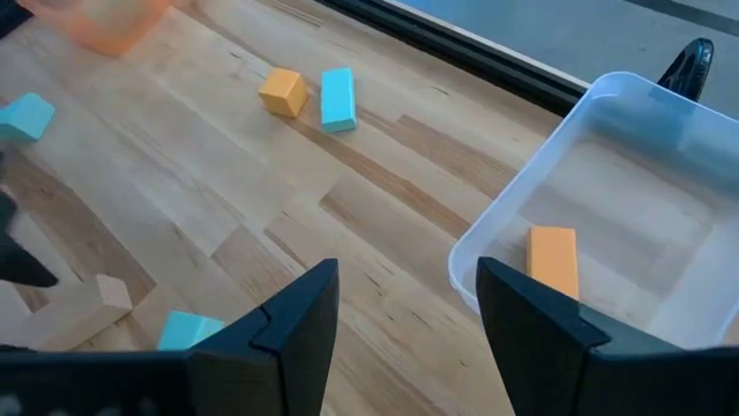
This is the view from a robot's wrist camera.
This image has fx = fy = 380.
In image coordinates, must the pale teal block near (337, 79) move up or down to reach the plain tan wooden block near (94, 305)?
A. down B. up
A

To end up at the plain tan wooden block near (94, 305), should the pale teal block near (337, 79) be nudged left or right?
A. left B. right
A

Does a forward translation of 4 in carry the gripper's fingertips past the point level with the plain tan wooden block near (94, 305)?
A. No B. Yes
A

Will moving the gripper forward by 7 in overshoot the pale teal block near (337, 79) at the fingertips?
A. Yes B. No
B

